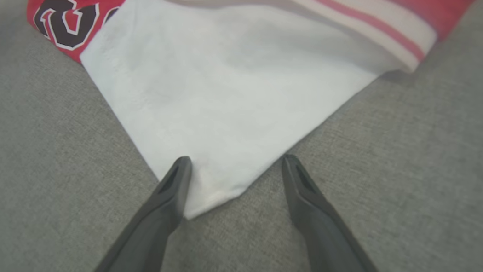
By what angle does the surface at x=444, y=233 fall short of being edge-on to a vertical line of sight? about 90°
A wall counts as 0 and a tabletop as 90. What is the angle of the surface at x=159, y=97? about 75°
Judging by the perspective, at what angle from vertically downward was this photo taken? about 30°
